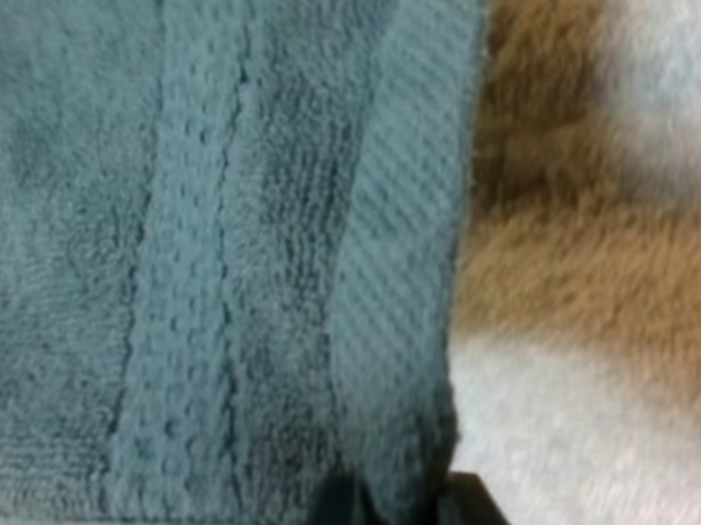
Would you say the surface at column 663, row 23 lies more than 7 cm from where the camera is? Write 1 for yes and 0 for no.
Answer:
1
